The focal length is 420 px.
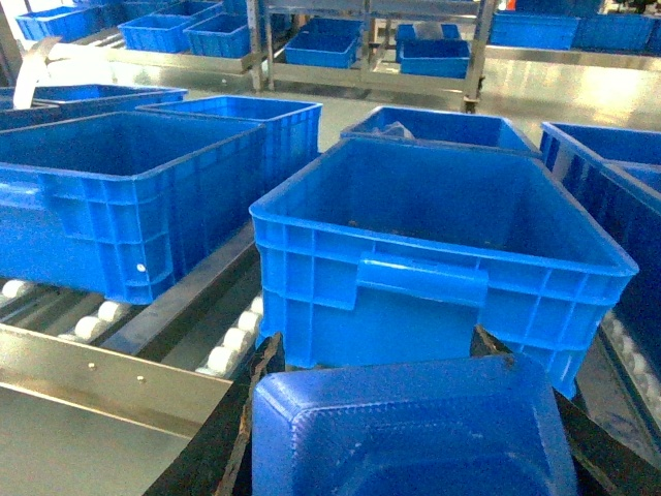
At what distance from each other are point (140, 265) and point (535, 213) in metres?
0.517

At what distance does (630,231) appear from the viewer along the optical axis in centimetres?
54.9

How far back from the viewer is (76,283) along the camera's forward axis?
1.683 ft

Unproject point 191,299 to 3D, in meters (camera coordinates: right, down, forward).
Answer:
(-0.176, 0.051, 0.491)

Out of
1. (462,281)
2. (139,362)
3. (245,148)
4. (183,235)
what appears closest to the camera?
(462,281)

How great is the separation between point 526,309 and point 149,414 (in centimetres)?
37.7

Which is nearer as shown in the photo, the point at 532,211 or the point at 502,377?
the point at 502,377

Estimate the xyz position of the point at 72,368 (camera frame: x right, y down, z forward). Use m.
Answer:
(-0.275, 0.116, 0.424)

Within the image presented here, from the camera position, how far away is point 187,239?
558 millimetres

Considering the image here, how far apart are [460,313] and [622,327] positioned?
33.1 centimetres

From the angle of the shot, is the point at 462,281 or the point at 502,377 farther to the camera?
the point at 462,281

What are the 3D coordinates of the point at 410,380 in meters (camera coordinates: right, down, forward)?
(0.011, 0.019, 0.064)

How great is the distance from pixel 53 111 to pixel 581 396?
3.269 ft

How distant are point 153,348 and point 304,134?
2.536 ft

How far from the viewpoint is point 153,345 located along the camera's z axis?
0.429 meters

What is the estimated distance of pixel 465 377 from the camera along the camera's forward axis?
64mm

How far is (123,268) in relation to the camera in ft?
1.557

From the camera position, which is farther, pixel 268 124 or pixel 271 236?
pixel 268 124

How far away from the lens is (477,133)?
1103 millimetres

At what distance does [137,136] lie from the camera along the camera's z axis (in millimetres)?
851

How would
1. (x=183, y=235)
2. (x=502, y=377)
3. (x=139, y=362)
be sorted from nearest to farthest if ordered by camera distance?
1. (x=502, y=377)
2. (x=139, y=362)
3. (x=183, y=235)

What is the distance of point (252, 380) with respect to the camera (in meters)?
0.076
